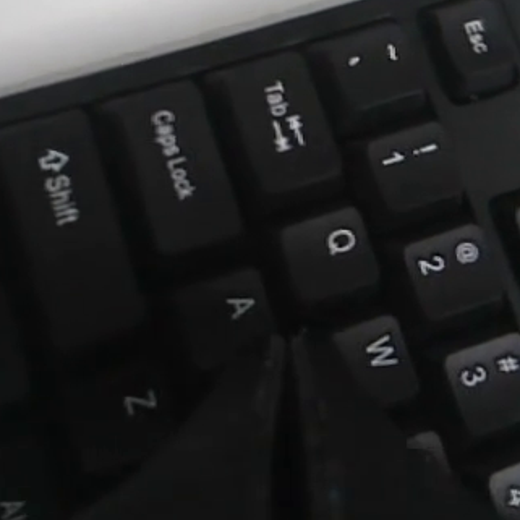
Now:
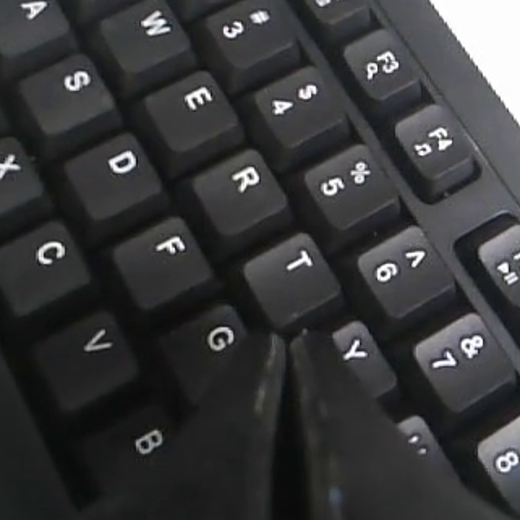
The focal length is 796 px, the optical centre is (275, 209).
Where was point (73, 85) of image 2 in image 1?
hidden
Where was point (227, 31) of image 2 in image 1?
[472, 381]
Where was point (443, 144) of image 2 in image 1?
out of view
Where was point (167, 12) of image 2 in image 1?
[403, 340]
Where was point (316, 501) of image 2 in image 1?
on the gripper
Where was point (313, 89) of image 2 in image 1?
out of view
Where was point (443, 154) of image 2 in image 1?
out of view
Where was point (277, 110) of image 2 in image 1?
out of view
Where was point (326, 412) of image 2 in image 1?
on the gripper
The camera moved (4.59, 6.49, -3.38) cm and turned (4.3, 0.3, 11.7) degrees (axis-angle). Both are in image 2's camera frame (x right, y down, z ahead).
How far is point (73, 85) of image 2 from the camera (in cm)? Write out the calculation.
In image 1: hidden, so can't triangulate
Depth by eye ≈ 15.2 cm
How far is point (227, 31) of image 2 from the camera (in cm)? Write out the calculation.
In image 1: (472, 381)
Lens distortion: small
Corrected for the turn = (472, 381) rotated by (-4.3, -0.3, -11.7) degrees = (508, 400)
Shift in y = 400 - 31 = 369 px
Pixels from centre = 400 - 209 = 191 px
Depth = (focal length · move down - pixels from centre · move ahead) / shift = (796 · 6.49 - 191 · (-3.38)) / 369 = (5166.04 - (-645.58)) / 369 = 5811.62 / 369 = 15.7 cm
